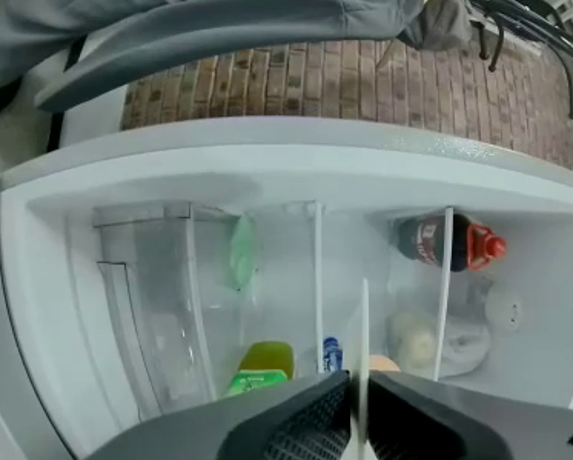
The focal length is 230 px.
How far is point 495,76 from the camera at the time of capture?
0.644 metres

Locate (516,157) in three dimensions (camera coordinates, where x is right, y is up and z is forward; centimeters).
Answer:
(20.2, 7.6, 14.1)

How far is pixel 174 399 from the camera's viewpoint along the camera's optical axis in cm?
29.6

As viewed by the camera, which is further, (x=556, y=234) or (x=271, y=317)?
(x=271, y=317)

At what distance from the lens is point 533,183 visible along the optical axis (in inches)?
5.47

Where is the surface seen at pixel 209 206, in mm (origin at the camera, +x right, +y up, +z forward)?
(-122, 37, 381)

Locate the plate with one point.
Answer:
(363,357)

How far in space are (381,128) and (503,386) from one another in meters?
0.573

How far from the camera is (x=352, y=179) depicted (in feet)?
0.589

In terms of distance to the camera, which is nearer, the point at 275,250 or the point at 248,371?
the point at 248,371

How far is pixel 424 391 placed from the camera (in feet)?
0.209

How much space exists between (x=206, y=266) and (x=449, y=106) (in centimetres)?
92.3

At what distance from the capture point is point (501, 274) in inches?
13.58

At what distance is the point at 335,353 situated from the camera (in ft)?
1.563

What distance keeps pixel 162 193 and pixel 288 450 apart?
242 millimetres

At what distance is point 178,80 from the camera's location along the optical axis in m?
0.746

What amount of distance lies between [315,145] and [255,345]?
49.7 centimetres

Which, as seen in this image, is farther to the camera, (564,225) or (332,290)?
(332,290)
